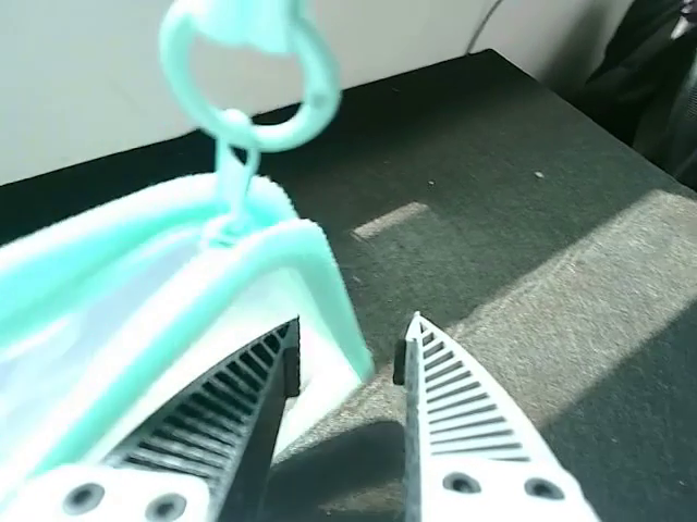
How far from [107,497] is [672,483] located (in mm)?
371

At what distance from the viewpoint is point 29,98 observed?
345 millimetres

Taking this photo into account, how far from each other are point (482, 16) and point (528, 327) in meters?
0.439

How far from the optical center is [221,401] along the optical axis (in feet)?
0.336

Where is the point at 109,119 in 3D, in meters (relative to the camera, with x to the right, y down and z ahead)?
(-0.192, -0.115, 0.396)

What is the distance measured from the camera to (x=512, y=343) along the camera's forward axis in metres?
0.371

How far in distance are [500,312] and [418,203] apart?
12.5 centimetres

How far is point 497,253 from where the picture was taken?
426 mm

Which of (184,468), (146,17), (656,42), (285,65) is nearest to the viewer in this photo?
(184,468)

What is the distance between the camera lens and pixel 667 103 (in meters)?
0.639

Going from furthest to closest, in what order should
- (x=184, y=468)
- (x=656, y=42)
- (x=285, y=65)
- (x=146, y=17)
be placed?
(x=656, y=42) > (x=285, y=65) > (x=146, y=17) > (x=184, y=468)

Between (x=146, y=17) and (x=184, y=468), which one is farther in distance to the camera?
(x=146, y=17)

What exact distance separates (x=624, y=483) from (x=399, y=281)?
0.202 m

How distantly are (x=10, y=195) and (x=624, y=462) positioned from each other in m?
0.485

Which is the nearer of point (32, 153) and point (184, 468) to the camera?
point (184, 468)

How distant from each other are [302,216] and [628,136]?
53.8 cm

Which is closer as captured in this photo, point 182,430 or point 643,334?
point 182,430

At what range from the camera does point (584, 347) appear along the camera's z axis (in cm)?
38.0

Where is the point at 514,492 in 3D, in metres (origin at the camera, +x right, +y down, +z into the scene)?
(0.025, 0.035, 0.074)

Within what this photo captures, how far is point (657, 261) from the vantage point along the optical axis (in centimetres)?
45.2

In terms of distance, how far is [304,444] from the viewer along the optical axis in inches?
11.95

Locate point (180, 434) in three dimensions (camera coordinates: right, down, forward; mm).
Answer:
(-31, 32, 92)

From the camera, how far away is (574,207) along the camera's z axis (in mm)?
481
